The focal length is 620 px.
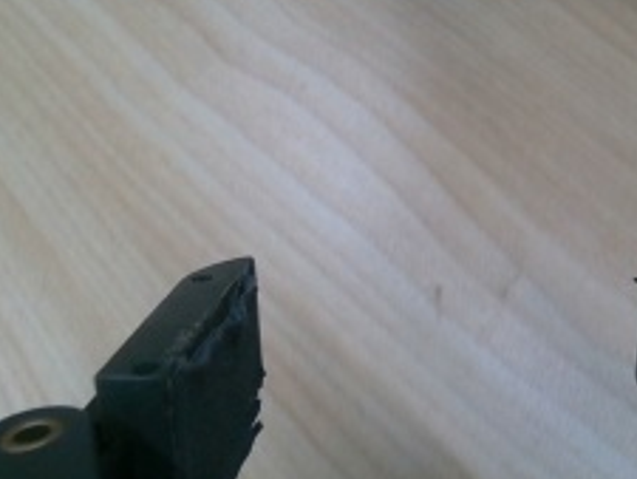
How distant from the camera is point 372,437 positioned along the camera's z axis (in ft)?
0.459

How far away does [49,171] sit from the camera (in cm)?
17.2

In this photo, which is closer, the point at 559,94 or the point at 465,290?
the point at 465,290

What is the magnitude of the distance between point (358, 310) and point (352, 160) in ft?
0.151

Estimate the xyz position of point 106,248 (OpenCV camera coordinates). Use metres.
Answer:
(-0.052, 0.002, 0.162)

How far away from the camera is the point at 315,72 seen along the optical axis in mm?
192

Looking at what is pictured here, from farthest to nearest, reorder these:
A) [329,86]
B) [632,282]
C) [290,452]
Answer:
[329,86]
[632,282]
[290,452]

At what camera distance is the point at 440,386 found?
14.6 cm

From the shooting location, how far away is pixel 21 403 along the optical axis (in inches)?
5.61

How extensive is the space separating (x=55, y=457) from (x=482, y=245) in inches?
4.94

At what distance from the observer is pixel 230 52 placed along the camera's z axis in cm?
19.4

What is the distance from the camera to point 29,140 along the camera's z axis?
6.97 inches

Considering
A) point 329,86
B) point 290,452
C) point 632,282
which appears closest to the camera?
point 290,452

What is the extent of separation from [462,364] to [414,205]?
0.047 m

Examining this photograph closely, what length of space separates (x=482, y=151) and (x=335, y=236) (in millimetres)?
53

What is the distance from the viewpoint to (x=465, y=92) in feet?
0.623

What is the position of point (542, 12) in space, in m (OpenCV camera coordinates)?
(0.078, -0.079, 0.208)

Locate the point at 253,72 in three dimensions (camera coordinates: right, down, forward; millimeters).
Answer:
(-19, -50, 191)

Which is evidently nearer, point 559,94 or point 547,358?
point 547,358

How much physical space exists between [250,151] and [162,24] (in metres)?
0.056

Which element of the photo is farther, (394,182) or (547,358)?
(394,182)

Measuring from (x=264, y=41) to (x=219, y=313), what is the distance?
13.3cm

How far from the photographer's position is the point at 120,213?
0.167 meters
